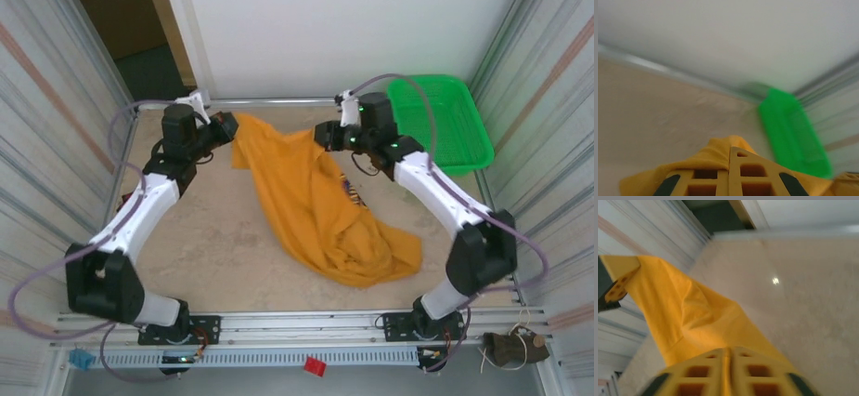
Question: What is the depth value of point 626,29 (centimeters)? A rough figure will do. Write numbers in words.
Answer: Forty-three centimetres.

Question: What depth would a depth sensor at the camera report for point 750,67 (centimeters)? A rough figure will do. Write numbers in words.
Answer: Sixty-five centimetres.

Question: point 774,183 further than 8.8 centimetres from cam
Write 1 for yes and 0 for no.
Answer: 0

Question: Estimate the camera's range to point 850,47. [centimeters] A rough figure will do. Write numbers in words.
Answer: Sixty-six centimetres.

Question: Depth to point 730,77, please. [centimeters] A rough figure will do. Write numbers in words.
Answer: Sixty-seven centimetres.

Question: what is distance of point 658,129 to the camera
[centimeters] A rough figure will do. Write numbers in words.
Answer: Thirty-seven centimetres.

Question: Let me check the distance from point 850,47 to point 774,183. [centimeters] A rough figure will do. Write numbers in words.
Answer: Eighty-two centimetres.

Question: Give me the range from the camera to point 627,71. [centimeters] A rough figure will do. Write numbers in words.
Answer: Forty centimetres.

